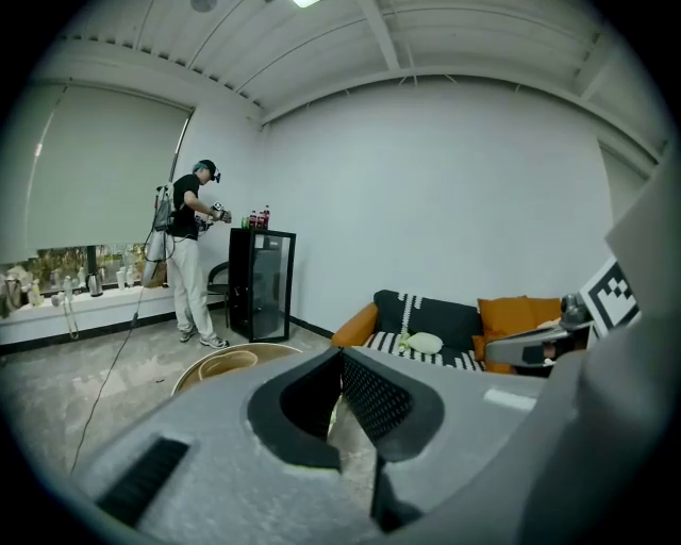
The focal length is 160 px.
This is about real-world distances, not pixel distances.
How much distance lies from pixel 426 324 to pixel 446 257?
507 mm

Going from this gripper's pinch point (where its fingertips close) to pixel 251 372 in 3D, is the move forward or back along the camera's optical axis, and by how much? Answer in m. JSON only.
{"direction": "back", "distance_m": 0.042}

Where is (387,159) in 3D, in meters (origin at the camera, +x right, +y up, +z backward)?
(0.398, 0.954, -1.185)

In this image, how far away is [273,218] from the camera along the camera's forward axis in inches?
71.70

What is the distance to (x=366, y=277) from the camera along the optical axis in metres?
1.34

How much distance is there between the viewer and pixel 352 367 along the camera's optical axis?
3.48 inches

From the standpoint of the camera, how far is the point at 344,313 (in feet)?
4.80

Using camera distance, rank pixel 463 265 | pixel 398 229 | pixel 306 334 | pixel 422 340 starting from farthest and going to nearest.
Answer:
1. pixel 306 334
2. pixel 398 229
3. pixel 463 265
4. pixel 422 340

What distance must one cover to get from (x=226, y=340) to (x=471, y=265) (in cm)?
215.9

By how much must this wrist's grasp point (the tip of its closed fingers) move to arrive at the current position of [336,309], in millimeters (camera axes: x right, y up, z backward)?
(-51, -316, -1391)

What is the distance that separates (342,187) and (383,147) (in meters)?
0.53

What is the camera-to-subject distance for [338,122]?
4.470ft

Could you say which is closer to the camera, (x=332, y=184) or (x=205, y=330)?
(x=205, y=330)

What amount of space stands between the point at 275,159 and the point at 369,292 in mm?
2046

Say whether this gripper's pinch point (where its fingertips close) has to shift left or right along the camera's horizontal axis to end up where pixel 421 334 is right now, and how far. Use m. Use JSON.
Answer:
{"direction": "right", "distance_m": 0.513}

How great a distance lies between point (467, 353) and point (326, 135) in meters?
2.34

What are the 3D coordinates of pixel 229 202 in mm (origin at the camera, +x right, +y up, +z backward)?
(-1416, 859, -1706)

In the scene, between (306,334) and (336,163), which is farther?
(306,334)

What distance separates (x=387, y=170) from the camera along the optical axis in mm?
1196

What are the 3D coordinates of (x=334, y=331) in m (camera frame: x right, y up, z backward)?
(-0.066, -0.608, -1.535)

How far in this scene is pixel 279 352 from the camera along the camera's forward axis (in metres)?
0.71

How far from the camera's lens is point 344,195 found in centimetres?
138.9

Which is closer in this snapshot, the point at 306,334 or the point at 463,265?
the point at 463,265

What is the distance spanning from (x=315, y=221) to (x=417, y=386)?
1.61 m

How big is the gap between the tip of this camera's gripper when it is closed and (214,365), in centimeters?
64.3

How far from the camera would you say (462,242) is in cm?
98.4

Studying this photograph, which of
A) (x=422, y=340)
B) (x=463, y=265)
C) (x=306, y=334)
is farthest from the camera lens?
(x=306, y=334)
